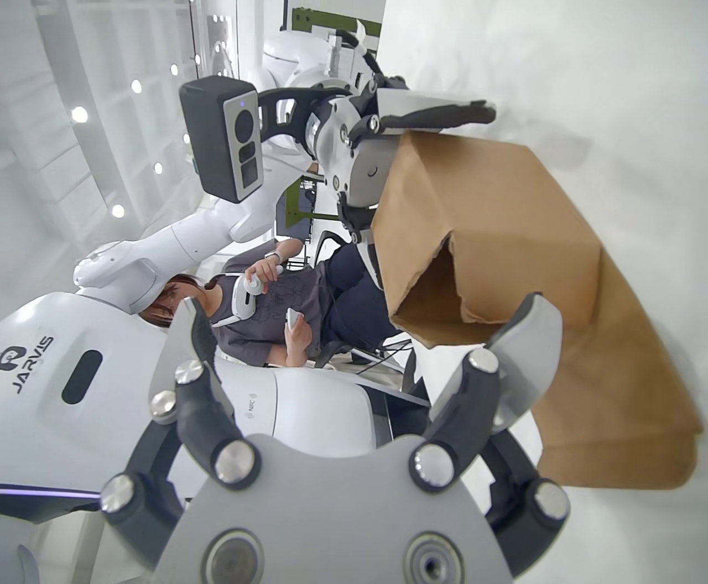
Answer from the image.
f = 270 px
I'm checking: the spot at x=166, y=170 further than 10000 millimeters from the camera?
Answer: nope
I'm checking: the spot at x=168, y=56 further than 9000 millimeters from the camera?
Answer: nope
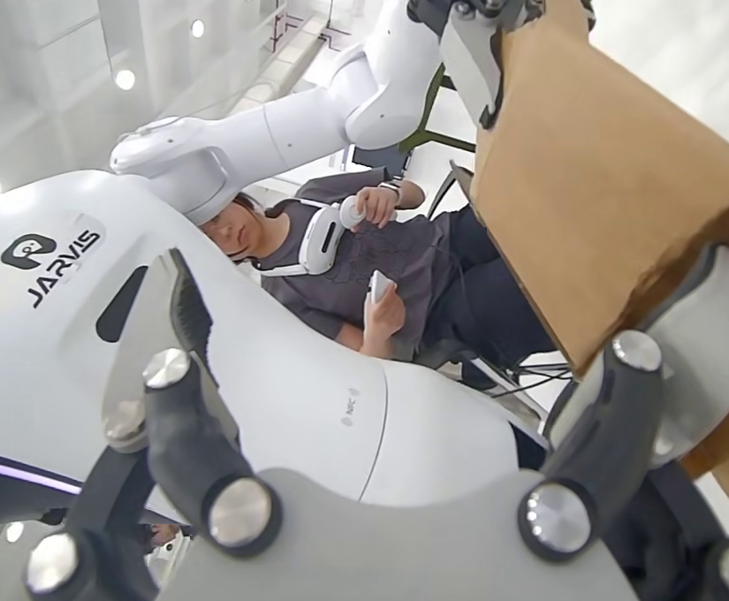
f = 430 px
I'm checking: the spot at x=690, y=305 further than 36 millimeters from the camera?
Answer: yep
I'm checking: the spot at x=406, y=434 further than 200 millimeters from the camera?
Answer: yep
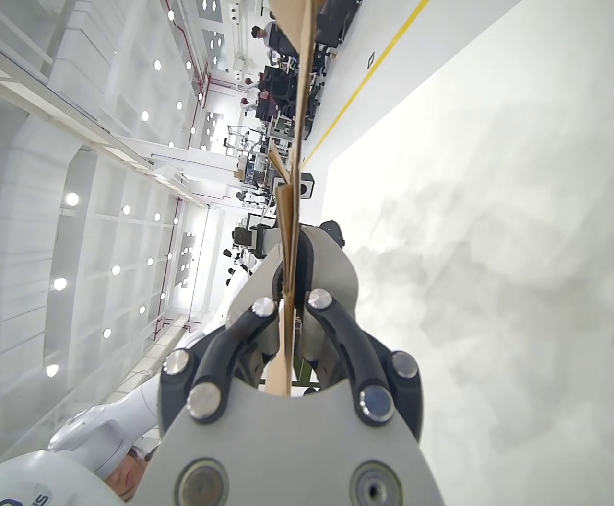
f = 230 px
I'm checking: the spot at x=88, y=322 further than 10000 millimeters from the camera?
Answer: nope
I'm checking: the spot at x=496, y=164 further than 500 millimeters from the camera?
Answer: nope
